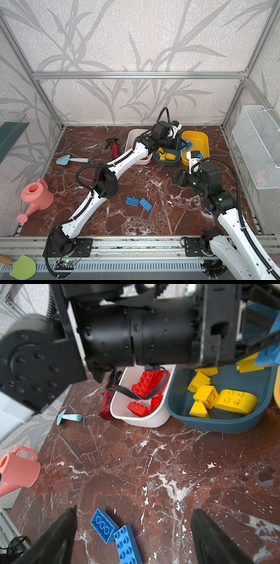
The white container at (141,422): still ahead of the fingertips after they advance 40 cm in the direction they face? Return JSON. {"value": false}
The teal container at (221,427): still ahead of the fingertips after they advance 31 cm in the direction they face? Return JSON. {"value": false}
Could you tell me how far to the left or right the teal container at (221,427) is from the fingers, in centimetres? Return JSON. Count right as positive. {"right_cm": 15.0}
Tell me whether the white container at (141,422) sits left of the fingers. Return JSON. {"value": false}
